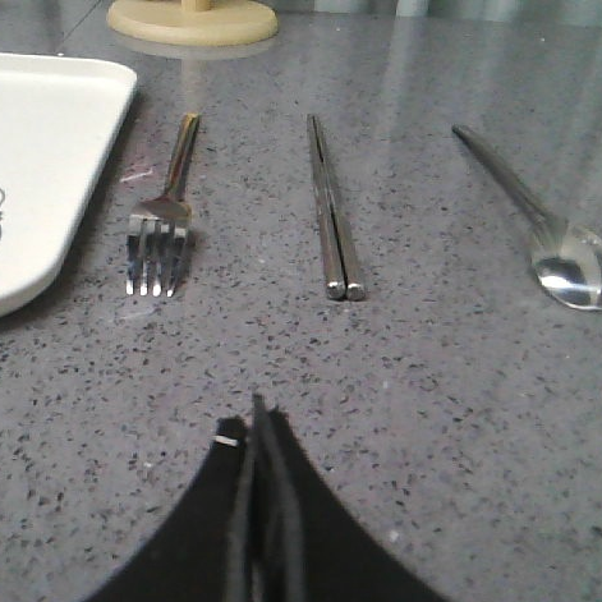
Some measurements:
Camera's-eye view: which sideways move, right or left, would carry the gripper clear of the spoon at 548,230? left
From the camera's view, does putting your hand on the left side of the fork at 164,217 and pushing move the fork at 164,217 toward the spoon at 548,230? yes
